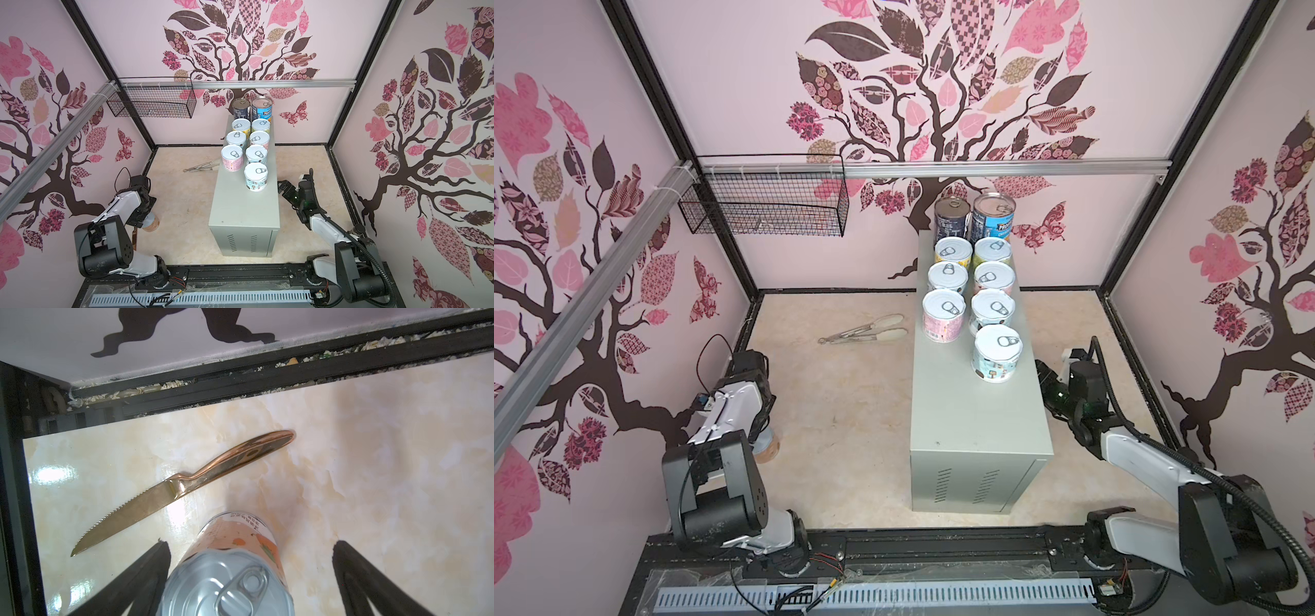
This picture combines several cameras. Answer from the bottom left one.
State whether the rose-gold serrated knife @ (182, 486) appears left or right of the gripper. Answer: Left
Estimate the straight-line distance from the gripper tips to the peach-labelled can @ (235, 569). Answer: About 0.4in
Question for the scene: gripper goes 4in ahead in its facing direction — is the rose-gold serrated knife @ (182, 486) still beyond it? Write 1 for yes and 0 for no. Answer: 0
